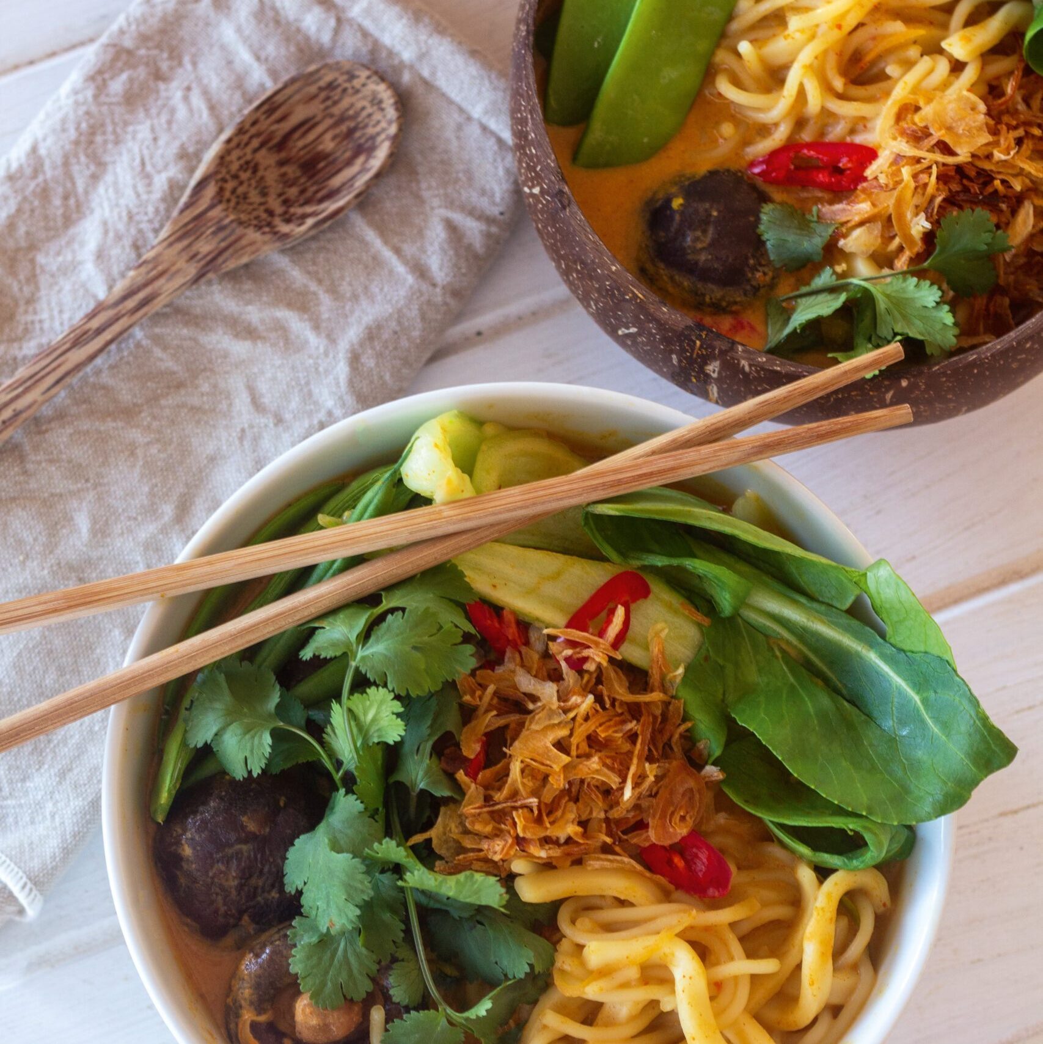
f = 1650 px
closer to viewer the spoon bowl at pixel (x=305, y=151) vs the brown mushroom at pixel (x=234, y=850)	brown mushroom
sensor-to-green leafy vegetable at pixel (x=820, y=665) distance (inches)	14
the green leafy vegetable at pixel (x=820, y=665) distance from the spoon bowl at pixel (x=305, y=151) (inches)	7
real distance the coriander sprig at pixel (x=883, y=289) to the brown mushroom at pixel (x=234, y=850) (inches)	7
